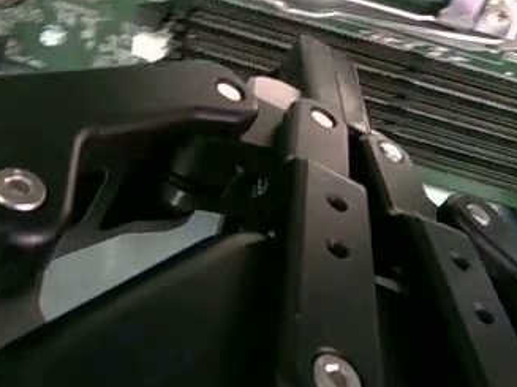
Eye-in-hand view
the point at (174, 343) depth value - 72 mm.
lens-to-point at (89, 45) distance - 211 mm.
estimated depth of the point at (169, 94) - 105 mm.
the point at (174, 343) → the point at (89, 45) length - 162 mm.
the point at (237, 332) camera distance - 77 mm.
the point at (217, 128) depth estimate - 108 mm.
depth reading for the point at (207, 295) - 80 mm.
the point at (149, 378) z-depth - 67 mm.
